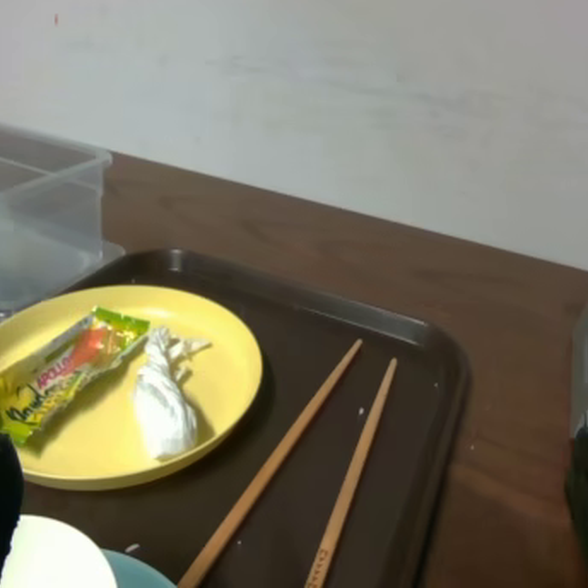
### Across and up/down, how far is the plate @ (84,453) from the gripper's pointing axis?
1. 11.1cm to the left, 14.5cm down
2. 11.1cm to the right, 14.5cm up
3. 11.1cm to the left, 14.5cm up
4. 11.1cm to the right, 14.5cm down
1

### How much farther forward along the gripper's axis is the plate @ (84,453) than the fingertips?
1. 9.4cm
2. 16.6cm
2

